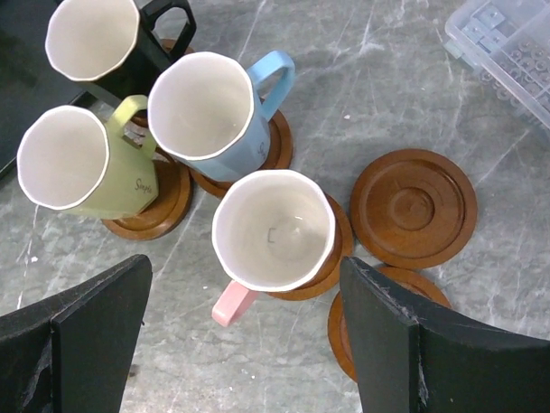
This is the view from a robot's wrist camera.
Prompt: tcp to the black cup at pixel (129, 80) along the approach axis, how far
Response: About 21.1 centimeters.

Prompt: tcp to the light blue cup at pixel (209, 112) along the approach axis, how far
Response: About 21.0 centimeters.

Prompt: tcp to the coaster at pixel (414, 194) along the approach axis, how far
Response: About 16.4 centimeters.

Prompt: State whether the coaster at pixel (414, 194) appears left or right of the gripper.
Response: Right.

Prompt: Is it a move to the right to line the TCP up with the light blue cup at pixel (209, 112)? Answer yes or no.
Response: No.

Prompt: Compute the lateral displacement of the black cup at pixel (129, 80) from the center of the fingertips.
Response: 10.3 centimeters left.

